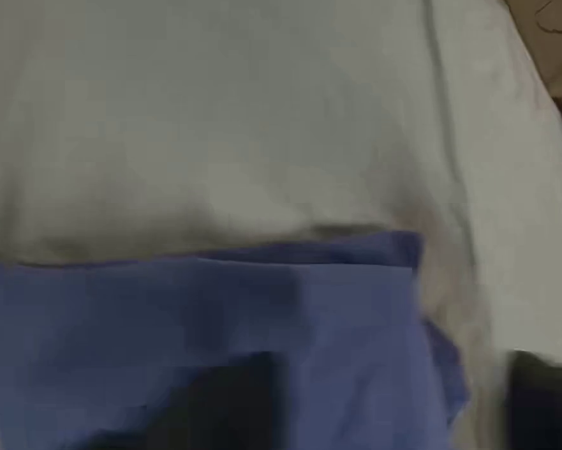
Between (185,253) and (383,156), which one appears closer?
(185,253)

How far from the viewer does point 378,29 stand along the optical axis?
0.30 metres

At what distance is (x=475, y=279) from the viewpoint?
0.26 metres

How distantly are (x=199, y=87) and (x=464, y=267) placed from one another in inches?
9.01

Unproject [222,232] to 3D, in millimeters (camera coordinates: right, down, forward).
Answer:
(-30, 4, 185)

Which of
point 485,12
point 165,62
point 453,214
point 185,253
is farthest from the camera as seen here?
point 485,12

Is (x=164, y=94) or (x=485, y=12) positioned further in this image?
(x=485, y=12)

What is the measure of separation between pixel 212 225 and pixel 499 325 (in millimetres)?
241

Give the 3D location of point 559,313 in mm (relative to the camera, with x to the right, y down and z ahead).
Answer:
(301, 107, 312)

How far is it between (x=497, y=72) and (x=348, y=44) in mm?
296

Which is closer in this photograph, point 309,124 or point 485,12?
point 309,124

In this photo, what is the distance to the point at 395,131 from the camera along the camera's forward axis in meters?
0.27

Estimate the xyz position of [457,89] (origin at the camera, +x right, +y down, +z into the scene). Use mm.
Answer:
(182, -147, 336)

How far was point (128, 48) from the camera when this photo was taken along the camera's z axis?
0.19 meters

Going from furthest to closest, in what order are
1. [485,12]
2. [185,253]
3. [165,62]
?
[485,12]
[165,62]
[185,253]

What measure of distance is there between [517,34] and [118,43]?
73.8 cm

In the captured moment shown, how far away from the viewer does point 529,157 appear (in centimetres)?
38.2

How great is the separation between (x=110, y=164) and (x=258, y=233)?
0.08 metres

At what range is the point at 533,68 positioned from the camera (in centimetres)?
53.0

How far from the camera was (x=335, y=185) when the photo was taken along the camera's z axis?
0.23 metres

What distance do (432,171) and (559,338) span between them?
0.25 m

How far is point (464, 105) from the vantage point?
334 millimetres

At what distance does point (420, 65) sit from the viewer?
316 mm
